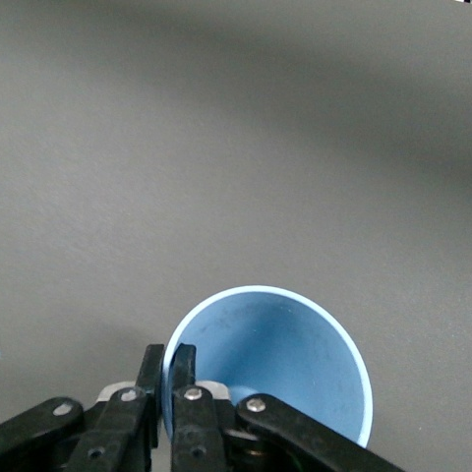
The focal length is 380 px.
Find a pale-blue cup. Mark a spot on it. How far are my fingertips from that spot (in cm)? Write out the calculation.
Where the fingertips would meet: at (171, 384), depth ≈ 16.4 cm
Pale-blue cup: at (264, 339), depth ≈ 18.8 cm
Forward = object depth − fingertip depth = 18.8 − 16.4 = 2.4 cm
Right of the fingertips ≈ 4.4 cm
Down from the fingertips ≈ -1.3 cm
Straight-line distance = √(forward² + right² + down²) = √(2.4² + 4.4² + (-1.3)²) = 5.2 cm
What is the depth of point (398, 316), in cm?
30.9
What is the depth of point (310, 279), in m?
0.319
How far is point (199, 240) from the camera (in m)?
0.331
